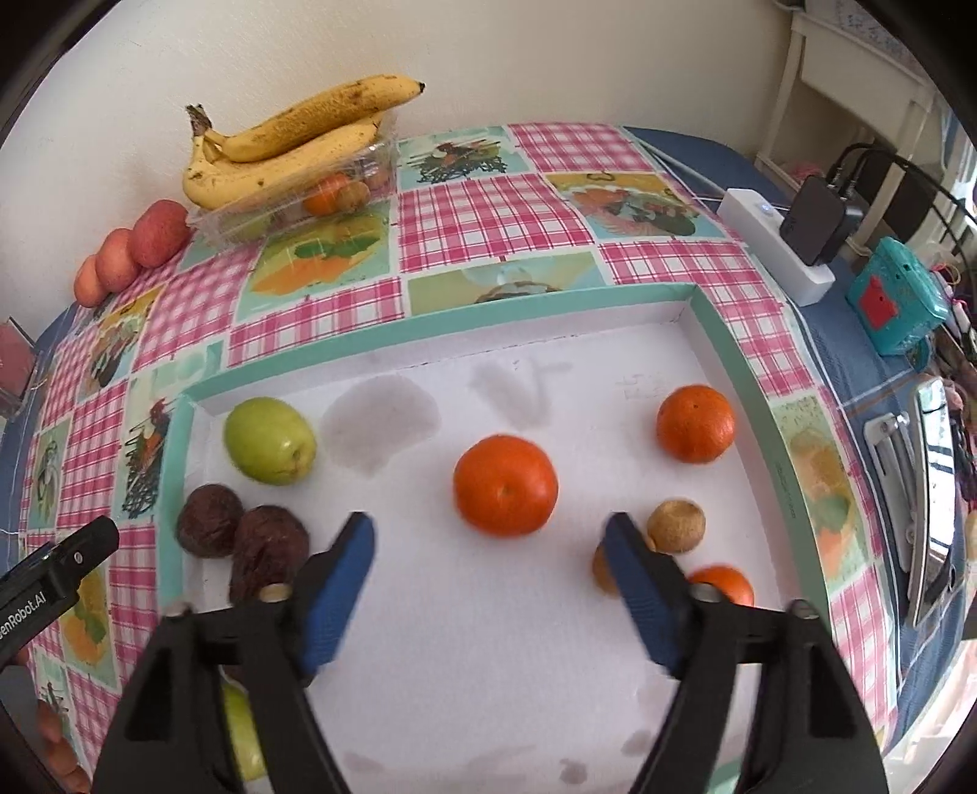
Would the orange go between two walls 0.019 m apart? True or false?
false
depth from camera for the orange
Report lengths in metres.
0.128
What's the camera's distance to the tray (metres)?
0.157
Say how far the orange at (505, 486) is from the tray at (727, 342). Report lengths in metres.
0.133
